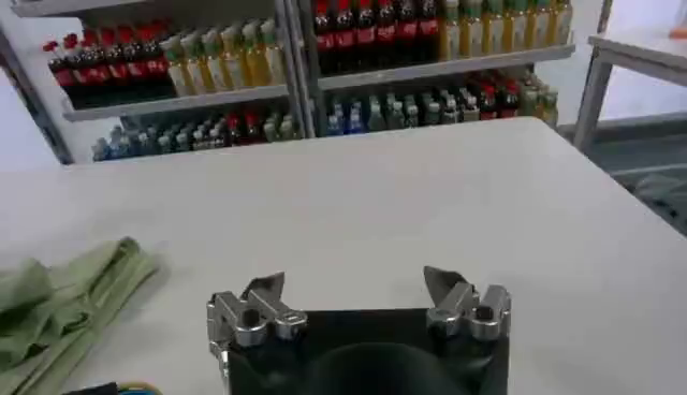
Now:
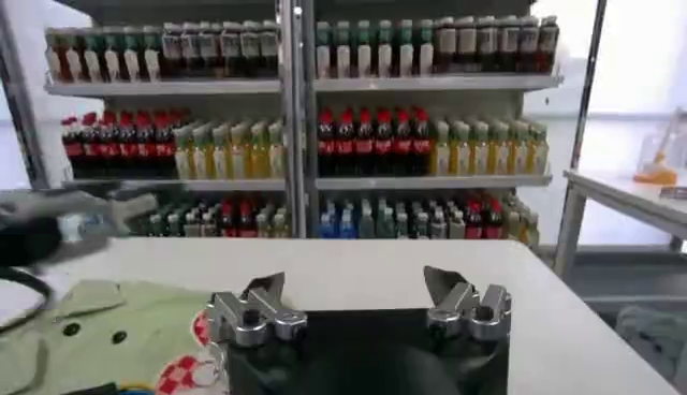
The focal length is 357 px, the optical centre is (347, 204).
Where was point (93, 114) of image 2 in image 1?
[73, 35]
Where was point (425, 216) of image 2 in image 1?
[437, 106]
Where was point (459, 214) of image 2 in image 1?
[473, 100]
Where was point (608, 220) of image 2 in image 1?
[635, 91]
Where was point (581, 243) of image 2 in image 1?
[602, 118]
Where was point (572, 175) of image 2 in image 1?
[598, 40]
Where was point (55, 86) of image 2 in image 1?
[23, 5]
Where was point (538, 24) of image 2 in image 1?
out of view
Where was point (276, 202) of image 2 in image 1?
[281, 109]
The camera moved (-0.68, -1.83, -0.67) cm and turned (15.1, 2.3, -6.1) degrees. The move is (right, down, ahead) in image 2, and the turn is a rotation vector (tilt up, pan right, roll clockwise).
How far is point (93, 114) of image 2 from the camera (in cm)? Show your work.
Match in image 1: (73, 35)
Lens distortion: small
With the camera's turn undone = (73, 35) rotated by (-15.1, -2.3, 6.1) degrees = (90, 110)
Parallax in y = 110 - 114 = -4 px, too small to triangulate
Depth by eye ≈ 141.6 cm
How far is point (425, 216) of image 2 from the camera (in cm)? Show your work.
Match in image 1: (437, 106)
Lens distortion: small
With the camera's turn undone = (437, 106) rotated by (-15.1, -2.3, 6.1) degrees = (424, 212)
Parallax in y = 212 - 216 = -4 px, too small to triangulate
Depth by eye ≈ 137.3 cm
